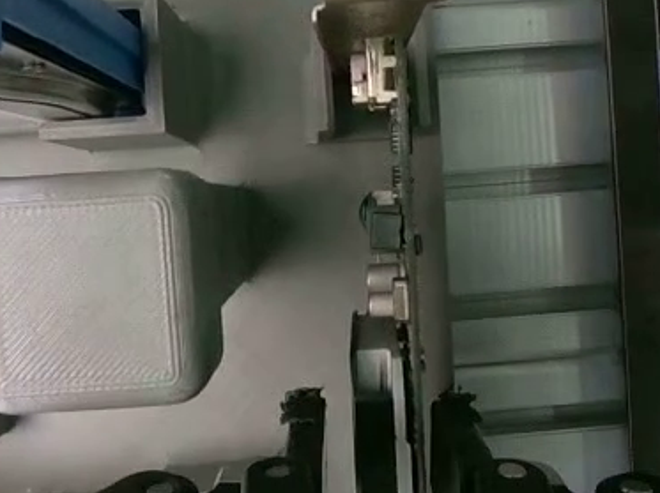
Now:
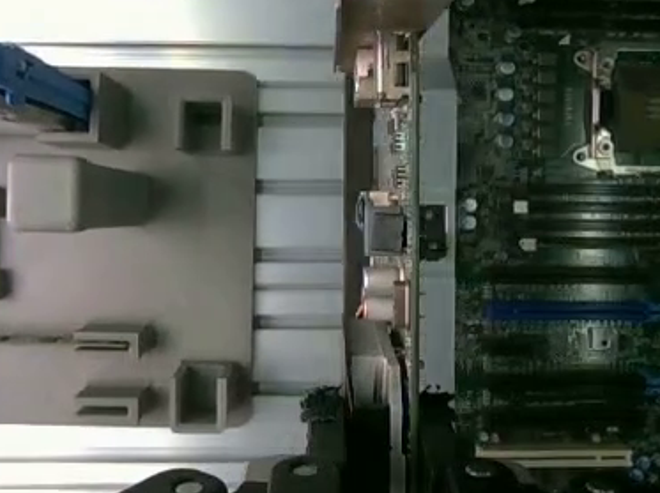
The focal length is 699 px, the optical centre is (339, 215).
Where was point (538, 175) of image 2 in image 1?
out of view
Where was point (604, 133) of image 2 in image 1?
out of view
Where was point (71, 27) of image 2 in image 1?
out of view
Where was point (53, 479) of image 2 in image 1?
out of view
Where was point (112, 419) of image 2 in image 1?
out of view
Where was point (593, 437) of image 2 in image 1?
out of view
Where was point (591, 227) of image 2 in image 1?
out of view
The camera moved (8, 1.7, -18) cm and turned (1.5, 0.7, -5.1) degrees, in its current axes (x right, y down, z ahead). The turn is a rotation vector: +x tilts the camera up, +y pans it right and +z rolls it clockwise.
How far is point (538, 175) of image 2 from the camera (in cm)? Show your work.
In image 1: out of view, so can't triangulate
Depth by eye ≈ 39.4 cm
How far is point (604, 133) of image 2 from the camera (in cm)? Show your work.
In image 1: out of view, so can't triangulate
Depth by eye ≈ 39.3 cm
